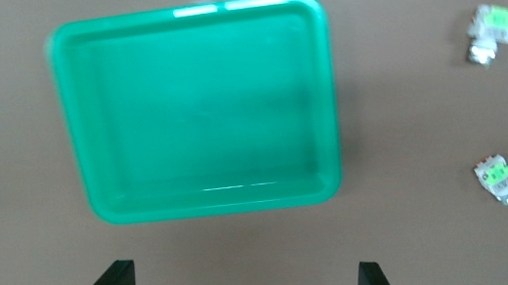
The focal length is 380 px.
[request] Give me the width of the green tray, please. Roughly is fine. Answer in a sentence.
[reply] The width of the green tray is 330 millimetres.
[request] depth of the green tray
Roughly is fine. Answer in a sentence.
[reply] The camera sees the green tray at a depth of 493 millimetres.
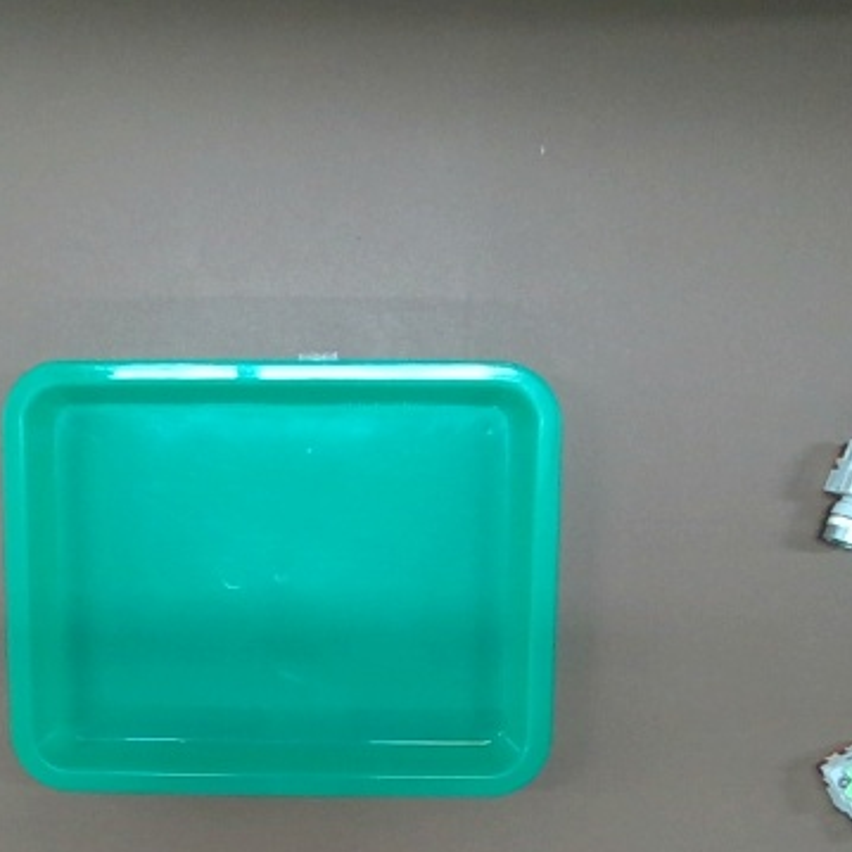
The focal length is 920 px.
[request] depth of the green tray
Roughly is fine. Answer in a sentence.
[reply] The camera sees the green tray at a depth of 586 millimetres.
